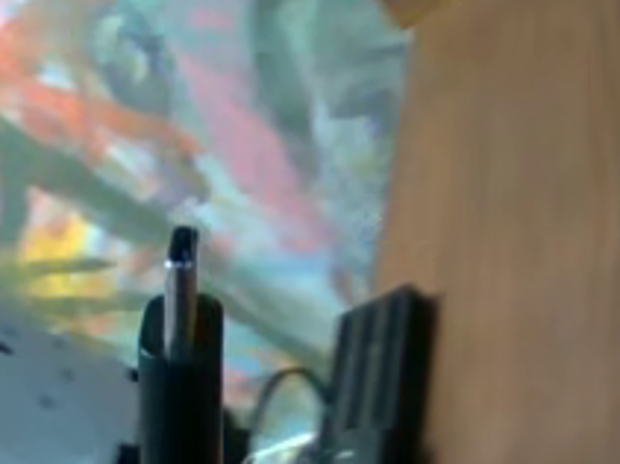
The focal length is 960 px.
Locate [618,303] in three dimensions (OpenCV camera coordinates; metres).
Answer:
(0.147, 0.034, 0.494)

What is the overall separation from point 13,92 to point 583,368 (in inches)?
31.60

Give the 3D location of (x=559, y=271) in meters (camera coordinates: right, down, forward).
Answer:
(0.131, 0.021, 0.541)

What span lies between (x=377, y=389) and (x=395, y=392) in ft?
0.045

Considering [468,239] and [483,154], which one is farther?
[483,154]

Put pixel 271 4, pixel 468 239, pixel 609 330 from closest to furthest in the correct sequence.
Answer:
pixel 609 330 → pixel 468 239 → pixel 271 4

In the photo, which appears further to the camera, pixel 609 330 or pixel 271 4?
pixel 271 4

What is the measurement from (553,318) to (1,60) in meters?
0.756

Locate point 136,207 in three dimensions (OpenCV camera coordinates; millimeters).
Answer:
(-220, -32, 1184)

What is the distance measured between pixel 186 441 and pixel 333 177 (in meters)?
1.006

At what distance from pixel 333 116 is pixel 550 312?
0.532 meters

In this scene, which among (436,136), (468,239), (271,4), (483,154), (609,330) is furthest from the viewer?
(271,4)

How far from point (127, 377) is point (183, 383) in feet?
1.129

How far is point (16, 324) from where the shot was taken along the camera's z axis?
38.0 cm

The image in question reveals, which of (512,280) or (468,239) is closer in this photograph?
(512,280)

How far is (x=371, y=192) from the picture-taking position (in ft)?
3.575

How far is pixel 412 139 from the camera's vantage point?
75.4cm

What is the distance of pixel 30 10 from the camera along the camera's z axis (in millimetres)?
995

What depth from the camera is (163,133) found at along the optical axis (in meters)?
1.087

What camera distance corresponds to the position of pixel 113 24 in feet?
3.241

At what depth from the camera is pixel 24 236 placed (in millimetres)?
1275

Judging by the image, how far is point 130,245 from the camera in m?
1.239

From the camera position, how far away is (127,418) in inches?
15.77
